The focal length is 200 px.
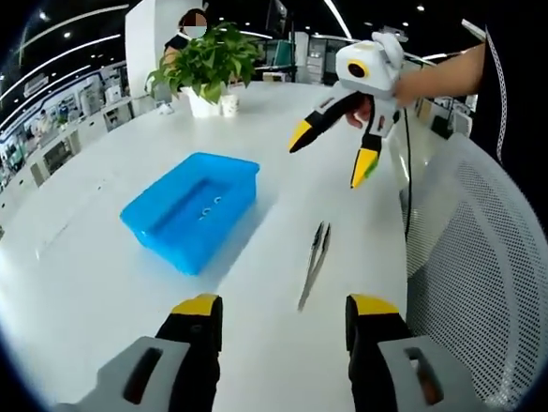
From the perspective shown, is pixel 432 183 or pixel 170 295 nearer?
pixel 170 295

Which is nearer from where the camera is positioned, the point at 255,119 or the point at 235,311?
the point at 235,311

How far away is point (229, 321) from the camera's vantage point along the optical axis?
16.0cm

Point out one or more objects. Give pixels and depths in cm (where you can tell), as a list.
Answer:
- container [192,209]: 27.1 cm
- mesh chair [490,263]

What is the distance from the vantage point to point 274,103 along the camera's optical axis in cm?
78.1

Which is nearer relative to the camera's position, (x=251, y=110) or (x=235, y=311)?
(x=235, y=311)

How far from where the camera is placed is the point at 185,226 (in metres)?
0.25

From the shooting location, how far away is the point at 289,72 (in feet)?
5.03

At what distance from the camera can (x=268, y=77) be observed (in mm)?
2511

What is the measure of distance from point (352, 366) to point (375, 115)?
0.25 metres

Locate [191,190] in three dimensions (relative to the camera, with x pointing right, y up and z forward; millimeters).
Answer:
(-134, 24, 302)

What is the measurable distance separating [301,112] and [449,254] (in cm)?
66.3

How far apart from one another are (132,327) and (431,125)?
17.417 feet

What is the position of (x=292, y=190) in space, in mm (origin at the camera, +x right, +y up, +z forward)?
(29, 25, 310)

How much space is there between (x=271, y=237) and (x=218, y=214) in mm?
70

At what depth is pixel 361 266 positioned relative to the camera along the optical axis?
0.20 meters

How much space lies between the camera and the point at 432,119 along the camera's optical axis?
318.2 centimetres

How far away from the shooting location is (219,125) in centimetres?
55.4
